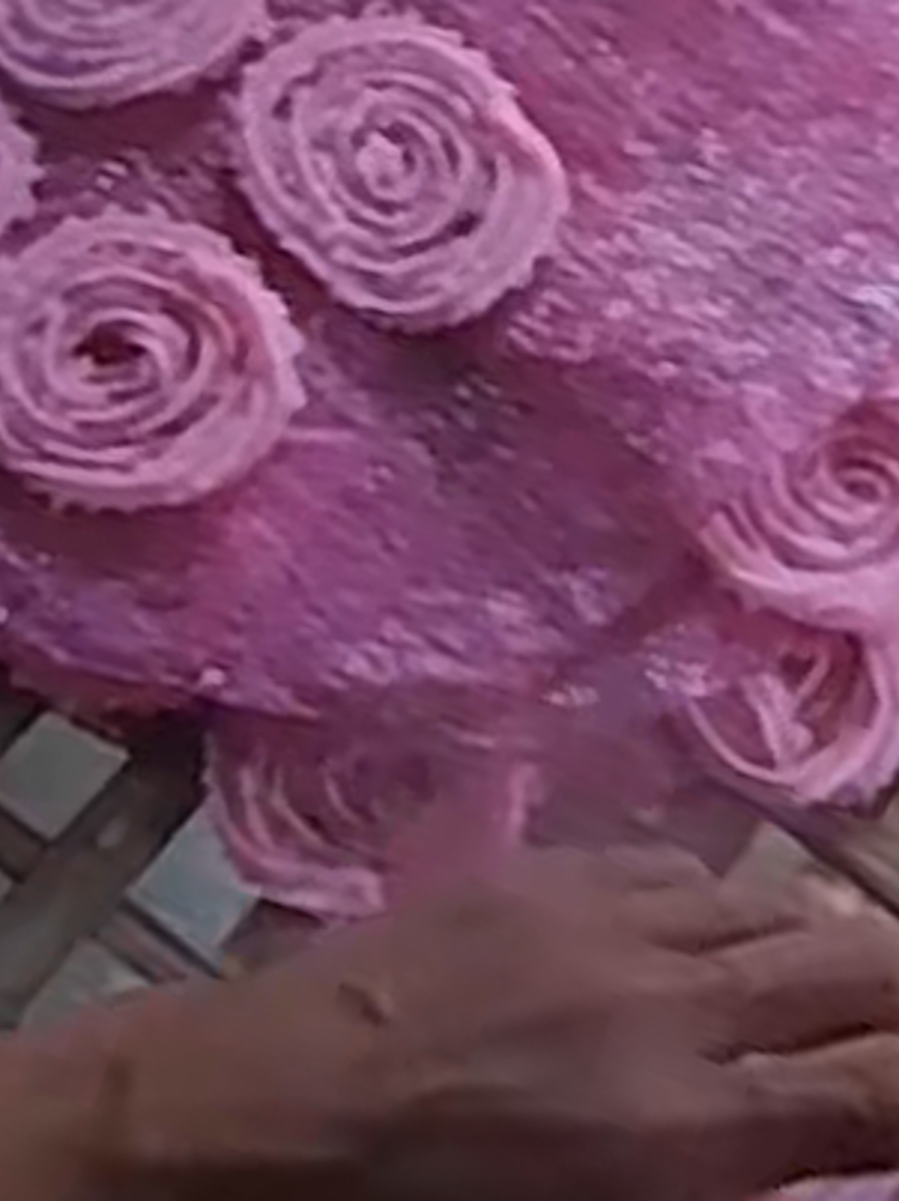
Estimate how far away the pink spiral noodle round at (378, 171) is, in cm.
55.7
